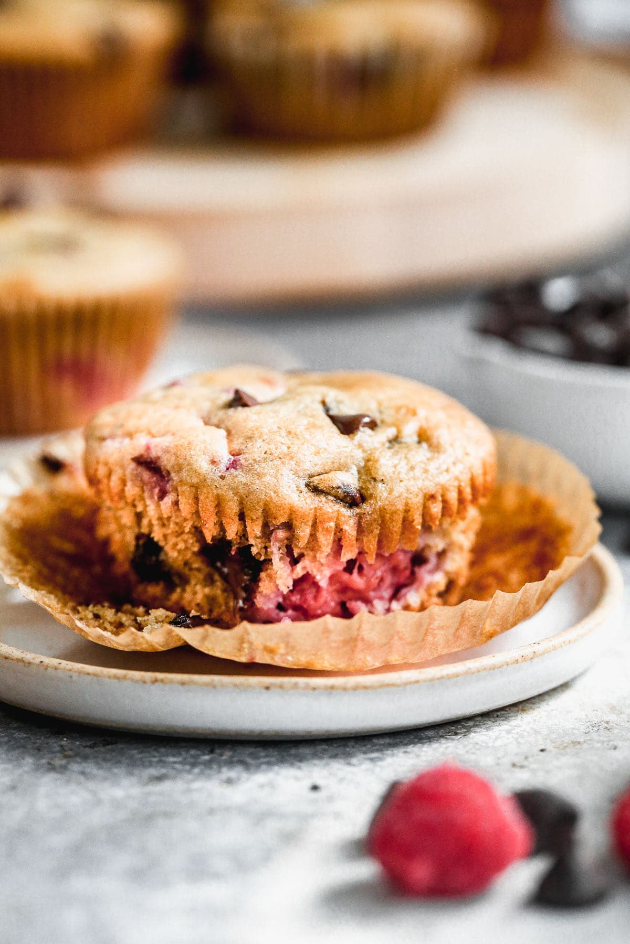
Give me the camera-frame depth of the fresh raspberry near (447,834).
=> 8.8 inches
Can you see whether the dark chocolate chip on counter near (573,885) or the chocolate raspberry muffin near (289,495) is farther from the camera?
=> the chocolate raspberry muffin
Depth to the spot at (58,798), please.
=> 9.8 inches
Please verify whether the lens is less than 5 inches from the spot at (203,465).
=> no
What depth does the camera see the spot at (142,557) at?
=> 11.2 inches
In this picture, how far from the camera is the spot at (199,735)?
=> 10.2 inches
